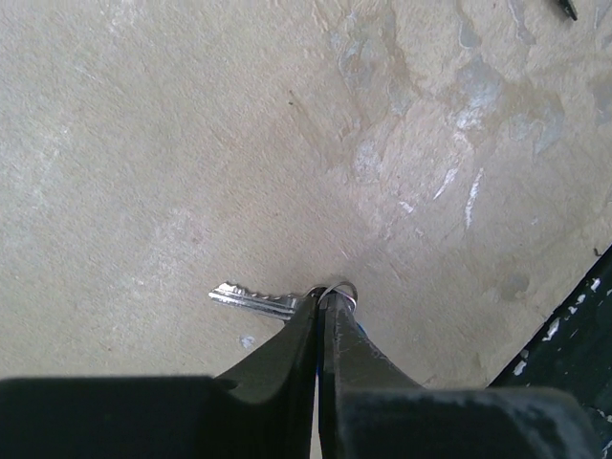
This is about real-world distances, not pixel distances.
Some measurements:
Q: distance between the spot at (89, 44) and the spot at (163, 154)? Approx. 3.8 cm.
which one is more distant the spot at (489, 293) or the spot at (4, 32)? The spot at (489, 293).
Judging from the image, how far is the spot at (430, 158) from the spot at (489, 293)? Approx. 6.0 cm.
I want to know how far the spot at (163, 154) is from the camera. Approx. 14.0 cm.
